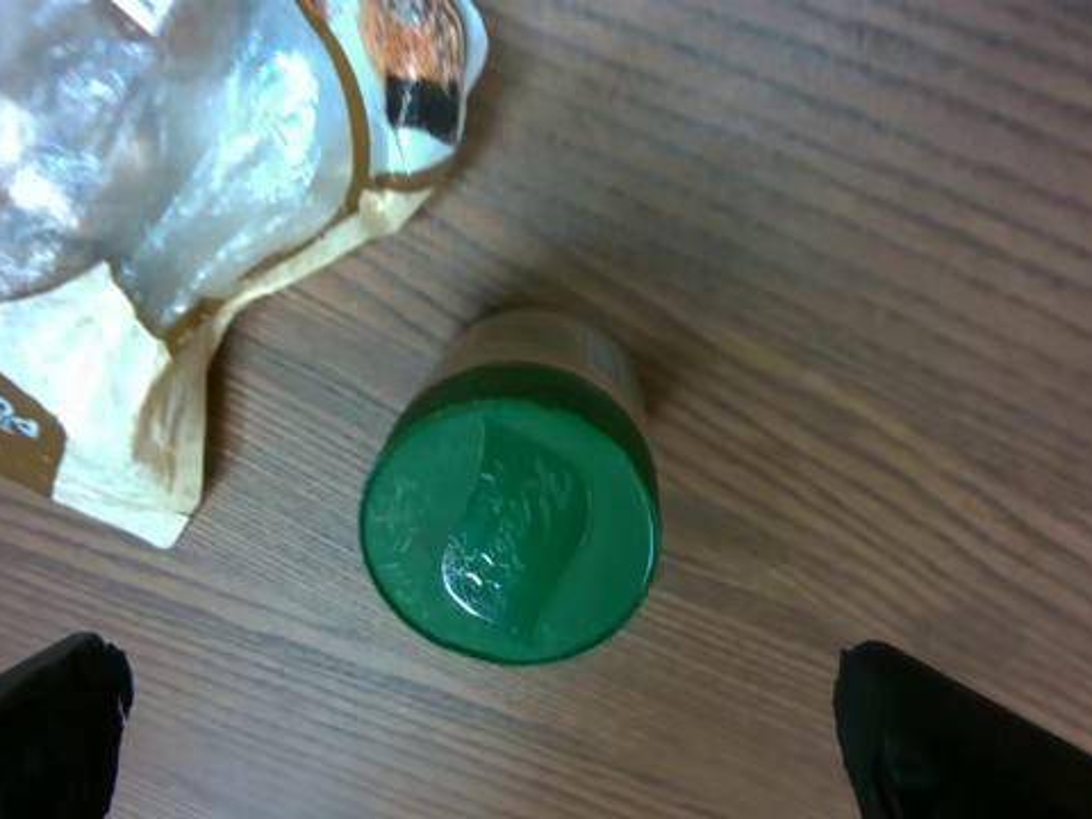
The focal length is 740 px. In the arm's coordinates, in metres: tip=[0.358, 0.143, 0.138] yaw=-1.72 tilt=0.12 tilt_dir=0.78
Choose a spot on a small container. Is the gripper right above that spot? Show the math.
Small container: pixel (510, 503)
Going straight down, the gripper lands at: (526, 472)
Offset right in the image ≈ -0.003 m
Offset up in the image ≈ -0.008 m
Image right, in the arm's axes = (cos(yaw), sin(yaw)) = (cos(-1.72), sin(-1.72)) = (-0.149, -0.989)
Image up, in the arm's axes = (-sin(yaw), cos(yaw)) = (0.989, -0.149)
Move = offset right · image right + offset up · image up = -0.003 · (-0.149, -0.989) + (-0.008) · (0.989, -0.149) = (-0.007, 0.004) m
New position = tip + move = (0.358, 0.143) + (-0.007, 0.004) = (0.351, 0.147) m
Distance to move = √((-0.007)² + 0.004²) = 0.008 m
Lined up (within 0.02 m)? 0.008 < 0.02, so yes
